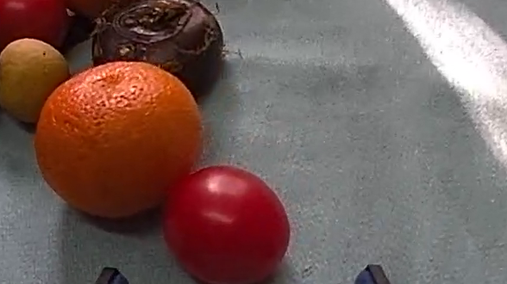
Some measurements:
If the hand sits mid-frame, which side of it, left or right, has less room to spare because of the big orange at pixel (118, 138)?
left
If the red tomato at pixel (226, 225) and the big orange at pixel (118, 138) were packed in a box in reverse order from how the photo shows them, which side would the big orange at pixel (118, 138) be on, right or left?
right
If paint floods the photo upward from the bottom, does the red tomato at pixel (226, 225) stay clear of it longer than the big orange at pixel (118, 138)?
no
